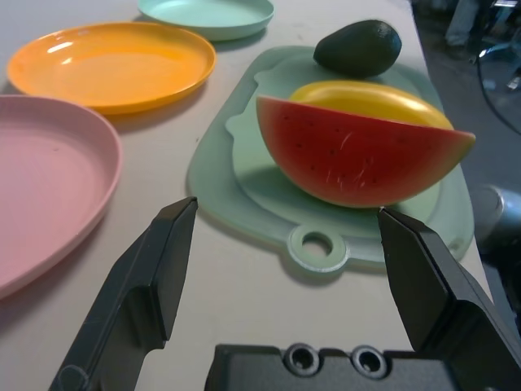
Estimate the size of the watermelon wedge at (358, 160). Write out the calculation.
True size ~ 10.6 cm
Edges: (265, 144), (443, 176)
Apparent size = sqrt((443 - 265)**2 + (176 - 144)**2) = 181 px
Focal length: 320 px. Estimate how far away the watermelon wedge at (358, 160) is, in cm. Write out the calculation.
Depth = focal length * true size / apparent size = 320 * 10.6 / 181 = 18.7 cm
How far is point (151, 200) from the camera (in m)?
0.21
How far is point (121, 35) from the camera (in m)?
0.37
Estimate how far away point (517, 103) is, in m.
2.23
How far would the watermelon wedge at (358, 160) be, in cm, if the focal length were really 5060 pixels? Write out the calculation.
Depth = focal length * true size / apparent size = 5060 * 10.6 / 181 = 296.3 cm
